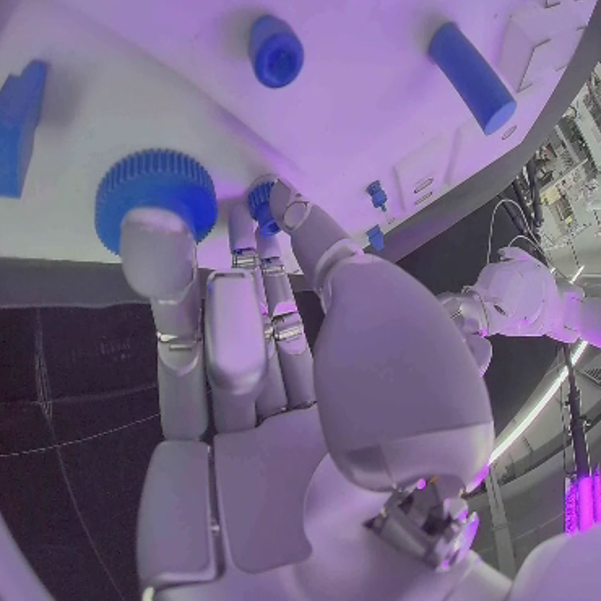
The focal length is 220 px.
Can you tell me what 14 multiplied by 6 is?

14 multiplied by 6 is 84.

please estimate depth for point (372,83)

It's 0.068 meters away.

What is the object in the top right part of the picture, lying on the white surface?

A long blue cylinder

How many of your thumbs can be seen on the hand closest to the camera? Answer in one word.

One

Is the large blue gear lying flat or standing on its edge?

The large blue gear is lying flat on the white surface.

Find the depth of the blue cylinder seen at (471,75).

0.045 meters.

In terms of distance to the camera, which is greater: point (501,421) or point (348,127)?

Point (501,421), by depth.

